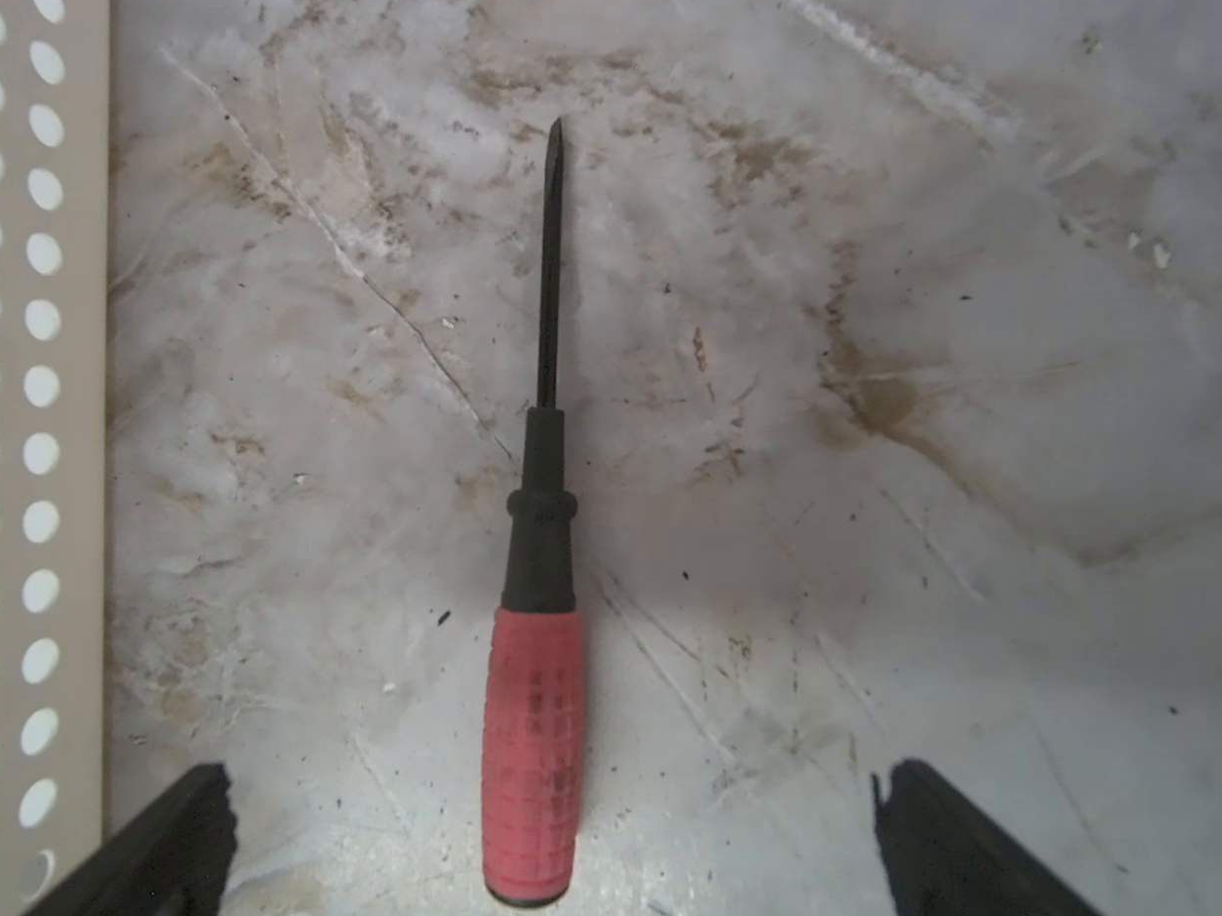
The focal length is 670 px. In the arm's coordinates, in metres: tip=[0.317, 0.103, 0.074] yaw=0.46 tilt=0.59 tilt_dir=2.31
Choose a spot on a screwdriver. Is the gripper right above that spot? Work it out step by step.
Screwdriver: at (530, 723)
Going straight down, the gripper lands at: (593, 693)
Gap right in the picture ≈ -0.011 m
Gap up in the picture ≈ -0.004 m
Picture right, in the arm's axes = (cos(yaw), sin(yaw)) = (cos(0.46), sin(0.46)) = (0.896, 0.444)
Picture up, in the arm's axes = (-sin(yaw), cos(yaw)) = (-0.444, 0.896)
Move = gap right * picture right + gap up * picture up = -0.011 * (0.896, 0.444) + (-0.004) * (-0.444, 0.896) = (-0.008, -0.008) m
Target = tip + move = (0.317, 0.103) + (-0.008, -0.008) = (0.309, 0.095) m
Distance to move = sqrt((-0.008)^2 + (-0.008)^2) = 0.011 m
Lined up (within 0.02 m)? 0.011 < 0.02, so yes
